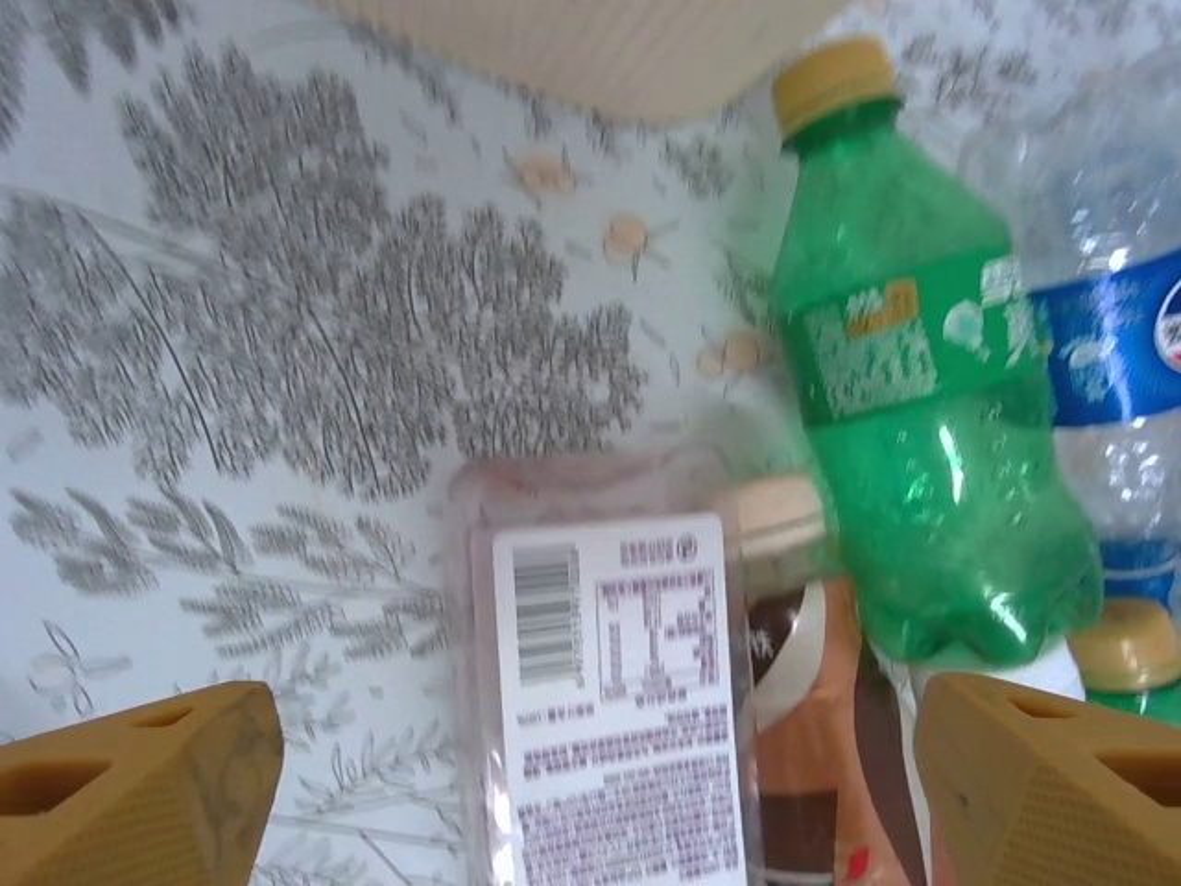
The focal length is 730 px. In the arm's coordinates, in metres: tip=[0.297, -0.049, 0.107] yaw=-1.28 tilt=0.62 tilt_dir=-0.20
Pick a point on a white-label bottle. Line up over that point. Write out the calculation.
White-label bottle: pixel (617, 737)
Going straight down, the gripper lands at: (506, 640)
Error right in the image ≈ 0.024 m
Error up in the image ≈ -0.023 m
Image right, in the arm's axes = (cos(yaw), sin(yaw)) = (cos(-1.28), sin(-1.28)) = (0.287, -0.958)
Image up, in the arm's axes = (-sin(yaw), cos(yaw)) = (0.958, 0.287)
Move = error right × image right + error up × image up = 0.024 × (0.287, -0.958) + (-0.023) × (0.958, 0.287) = (-0.015, -0.030) m
New position = tip + move = (0.297, -0.049) + (-0.015, -0.030) = (0.282, -0.079) m
Length of the move = √((-0.015)² + (-0.030)²) = 0.034 m
Already lined up (within 0.02 m)? 0.034 ≥ 0.02, so no
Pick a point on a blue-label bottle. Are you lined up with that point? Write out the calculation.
Blue-label bottle: pixel (1106, 351)
Going straight down, the gripper lands at: (506, 640)
Error right in the image ≈ 0.161 m
Error up in the image ≈ 0.066 m
Image right, in the arm's axes = (cos(yaw), sin(yaw)) = (cos(-1.28), sin(-1.28)) = (0.287, -0.958)
Image up, in the arm's axes = (-sin(yaw), cos(yaw)) = (0.958, 0.287)
Move = error right × image right + error up × image up = 0.161 × (0.287, -0.958) + 0.066 × (0.958, 0.287) = (0.109, -0.135) m
New position = tip + move = (0.297, -0.049) + (0.109, -0.135) = (0.406, -0.184) m
Length of the move = √(0.109² + (-0.135)²) = 0.174 m
Lined up (within 0.02 m)? 0.174 ≥ 0.02, so no
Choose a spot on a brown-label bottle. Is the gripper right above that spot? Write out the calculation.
Brown-label bottle: pixel (803, 737)
Going straight down, the gripper lands at: (506, 640)
Error right in the image ≈ 0.070 m
Error up in the image ≈ -0.027 m
Image right, in the arm's axes = (cos(yaw), sin(yaw)) = (cos(-1.28), sin(-1.28)) = (0.287, -0.958)
Image up, in the arm's axes = (-sin(yaw), cos(yaw)) = (0.958, 0.287)
Move = error right × image right + error up × image up = 0.070 × (0.287, -0.958) + (-0.027) × (0.958, 0.287) = (-0.006, -0.075) m
New position = tip + move = (0.297, -0.049) + (-0.006, -0.075) = (0.291, -0.124) m
Length of the move = √((-0.006)² + (-0.075)²) = 0.075 m
Lined up (within 0.02 m)? 0.075 ≥ 0.02, so no
